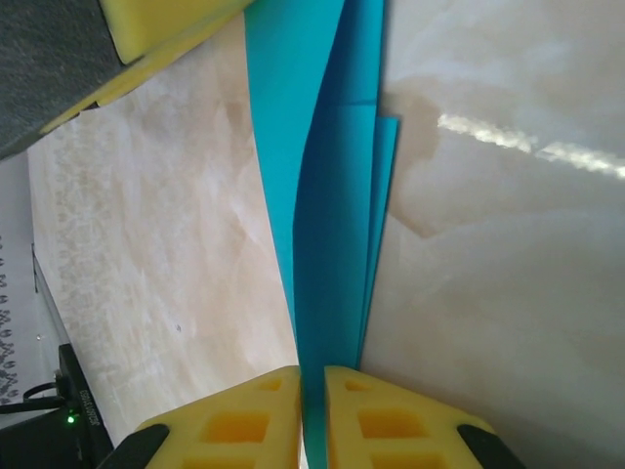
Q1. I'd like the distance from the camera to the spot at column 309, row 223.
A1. 8.9 centimeters

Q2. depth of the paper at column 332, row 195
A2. 8.5 centimeters

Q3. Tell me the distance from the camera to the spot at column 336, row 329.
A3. 9.0 centimeters

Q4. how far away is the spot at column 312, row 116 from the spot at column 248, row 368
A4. 8.8 centimeters

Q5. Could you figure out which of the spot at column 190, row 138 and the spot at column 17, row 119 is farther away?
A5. the spot at column 190, row 138

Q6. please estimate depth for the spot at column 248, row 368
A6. 13.2 centimeters

